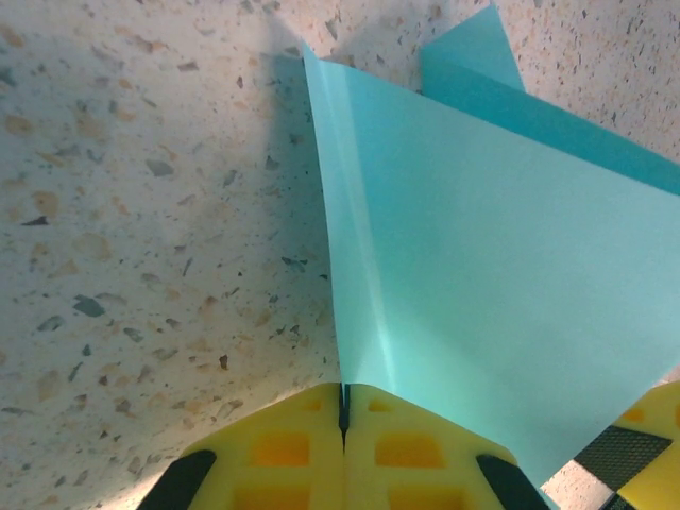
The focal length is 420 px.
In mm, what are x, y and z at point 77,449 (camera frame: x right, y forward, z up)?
(-48, 75, -36)

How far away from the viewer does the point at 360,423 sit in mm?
71

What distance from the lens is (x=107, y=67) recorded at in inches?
2.47

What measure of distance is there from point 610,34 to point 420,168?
0.375ft

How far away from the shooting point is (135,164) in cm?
6.9

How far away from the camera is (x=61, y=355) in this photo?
70mm

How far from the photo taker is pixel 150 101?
2.65 inches

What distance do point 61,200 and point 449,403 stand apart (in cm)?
10.4

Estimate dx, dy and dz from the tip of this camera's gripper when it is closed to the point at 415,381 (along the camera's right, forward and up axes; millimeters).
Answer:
(20, 25, -2)

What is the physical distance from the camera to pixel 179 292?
7.9 cm

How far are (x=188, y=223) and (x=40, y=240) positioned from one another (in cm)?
2.3

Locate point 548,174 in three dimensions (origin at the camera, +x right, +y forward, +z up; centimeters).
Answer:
(4.1, 8.0, 1.6)

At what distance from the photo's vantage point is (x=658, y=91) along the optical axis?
0.183 metres

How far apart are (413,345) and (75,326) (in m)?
0.079

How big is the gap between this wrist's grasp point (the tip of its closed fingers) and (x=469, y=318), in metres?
0.037

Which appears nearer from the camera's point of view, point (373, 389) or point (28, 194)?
point (28, 194)

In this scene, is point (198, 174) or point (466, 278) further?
point (466, 278)

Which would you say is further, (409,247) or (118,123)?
(409,247)

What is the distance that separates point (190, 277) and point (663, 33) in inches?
8.24

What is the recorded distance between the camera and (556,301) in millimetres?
93

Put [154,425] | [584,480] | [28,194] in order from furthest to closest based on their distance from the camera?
[584,480]
[154,425]
[28,194]

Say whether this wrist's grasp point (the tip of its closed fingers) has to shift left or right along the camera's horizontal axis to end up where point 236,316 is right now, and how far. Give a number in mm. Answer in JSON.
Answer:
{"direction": "left", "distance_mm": 23}

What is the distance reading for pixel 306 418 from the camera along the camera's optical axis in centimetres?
7.4

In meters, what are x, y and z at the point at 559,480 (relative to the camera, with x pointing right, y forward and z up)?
(0.131, 0.244, -0.135)

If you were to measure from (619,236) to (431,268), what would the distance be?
39 mm

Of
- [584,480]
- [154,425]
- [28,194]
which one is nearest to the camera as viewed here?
[28,194]

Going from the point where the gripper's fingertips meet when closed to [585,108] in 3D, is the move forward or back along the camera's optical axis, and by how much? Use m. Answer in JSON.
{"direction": "forward", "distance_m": 0.056}
